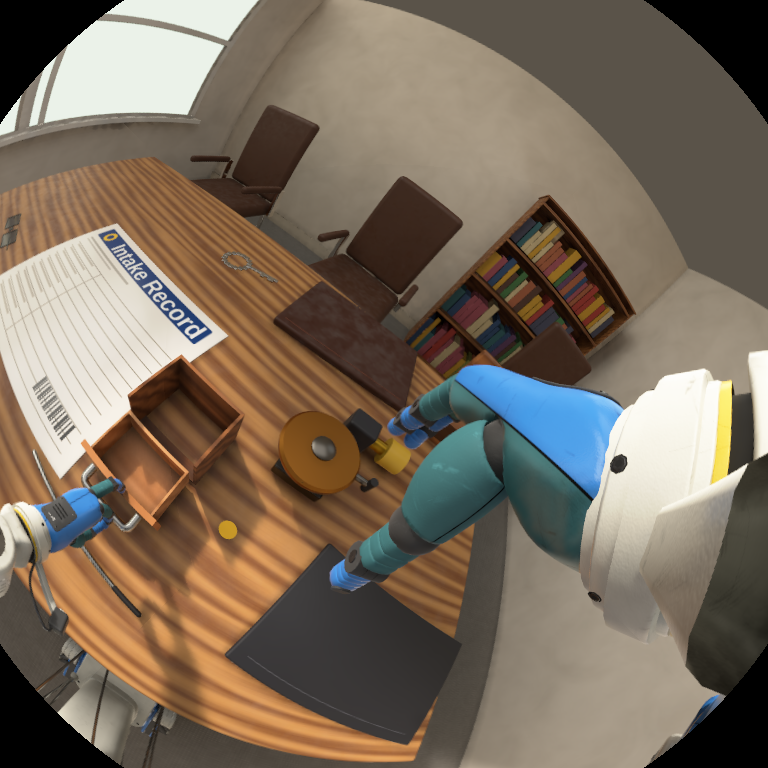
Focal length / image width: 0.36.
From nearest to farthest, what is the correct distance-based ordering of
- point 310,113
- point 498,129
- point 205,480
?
point 205,480 < point 498,129 < point 310,113

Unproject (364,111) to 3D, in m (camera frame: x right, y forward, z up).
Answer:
(-0.192, 1.811, 2.678)

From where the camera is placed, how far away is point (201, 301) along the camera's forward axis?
663 millimetres

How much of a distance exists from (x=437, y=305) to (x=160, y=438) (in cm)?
241.2

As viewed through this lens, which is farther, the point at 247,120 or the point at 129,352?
the point at 247,120

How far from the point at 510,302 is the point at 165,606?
8.686 ft

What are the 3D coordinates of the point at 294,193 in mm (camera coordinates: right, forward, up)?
(-995, 2498, 2119)

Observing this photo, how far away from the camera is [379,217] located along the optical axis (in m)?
1.660

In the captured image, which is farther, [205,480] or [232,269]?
[232,269]

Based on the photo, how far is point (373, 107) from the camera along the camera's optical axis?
176.8 centimetres

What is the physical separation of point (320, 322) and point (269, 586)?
0.757 m

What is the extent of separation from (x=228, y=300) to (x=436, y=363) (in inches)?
88.44

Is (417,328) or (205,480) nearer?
(205,480)

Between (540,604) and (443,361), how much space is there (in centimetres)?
229.4

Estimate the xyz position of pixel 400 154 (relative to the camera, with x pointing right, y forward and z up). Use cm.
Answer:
(15.7, 202.6, 217.9)

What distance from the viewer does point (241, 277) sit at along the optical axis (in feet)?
2.683

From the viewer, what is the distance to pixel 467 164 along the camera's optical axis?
192.1cm

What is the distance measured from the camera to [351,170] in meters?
2.228

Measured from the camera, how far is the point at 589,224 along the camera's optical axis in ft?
5.992

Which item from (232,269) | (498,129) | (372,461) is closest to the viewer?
(372,461)

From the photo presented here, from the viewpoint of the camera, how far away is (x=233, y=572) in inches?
14.63

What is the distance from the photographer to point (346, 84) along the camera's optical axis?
1.635 metres

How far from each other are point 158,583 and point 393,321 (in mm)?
2881
